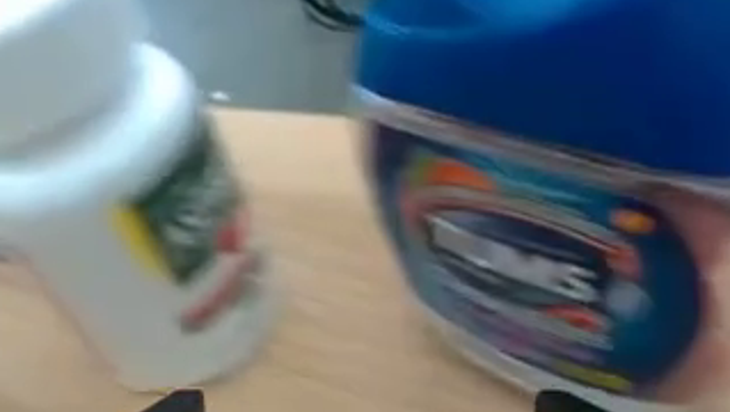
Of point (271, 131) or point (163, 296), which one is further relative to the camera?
point (271, 131)

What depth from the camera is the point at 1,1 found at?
119 mm

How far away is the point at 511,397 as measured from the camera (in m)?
0.153

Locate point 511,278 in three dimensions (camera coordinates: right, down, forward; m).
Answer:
(0.024, 0.012, 0.126)

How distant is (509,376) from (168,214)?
7.5cm

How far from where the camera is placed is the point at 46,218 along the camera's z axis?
130 millimetres

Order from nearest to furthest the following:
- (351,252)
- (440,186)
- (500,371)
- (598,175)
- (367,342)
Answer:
1. (598,175)
2. (440,186)
3. (500,371)
4. (367,342)
5. (351,252)

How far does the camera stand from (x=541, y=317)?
0.420 ft

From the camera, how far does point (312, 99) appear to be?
202.9cm

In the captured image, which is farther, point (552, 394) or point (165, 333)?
point (165, 333)

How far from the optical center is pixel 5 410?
0.176m

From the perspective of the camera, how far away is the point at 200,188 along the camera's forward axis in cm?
14.8

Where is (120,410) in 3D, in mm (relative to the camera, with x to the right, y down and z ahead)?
(-59, 49, 170)

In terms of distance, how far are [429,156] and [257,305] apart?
7.3cm

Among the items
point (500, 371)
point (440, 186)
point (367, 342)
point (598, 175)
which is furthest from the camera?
point (367, 342)

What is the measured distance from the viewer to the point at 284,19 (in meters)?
2.366

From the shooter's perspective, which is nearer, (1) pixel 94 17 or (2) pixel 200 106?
(1) pixel 94 17

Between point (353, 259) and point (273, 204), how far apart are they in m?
0.034

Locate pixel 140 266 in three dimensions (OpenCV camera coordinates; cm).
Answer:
(-4.5, 1.2, 14.4)

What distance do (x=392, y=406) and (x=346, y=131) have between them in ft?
0.312

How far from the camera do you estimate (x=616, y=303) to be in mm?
116

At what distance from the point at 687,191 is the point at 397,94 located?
1.66 inches

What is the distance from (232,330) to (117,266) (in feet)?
0.124
